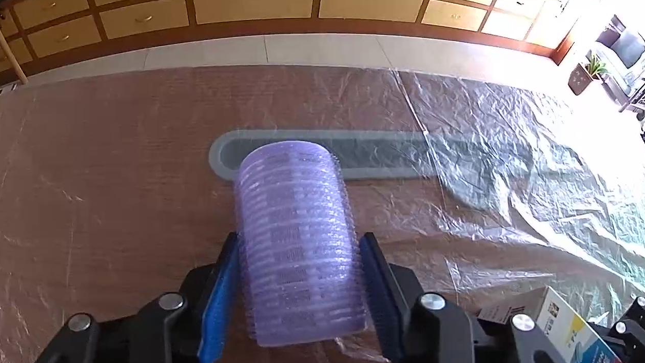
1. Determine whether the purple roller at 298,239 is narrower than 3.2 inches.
yes
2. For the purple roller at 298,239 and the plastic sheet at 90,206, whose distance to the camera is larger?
the plastic sheet
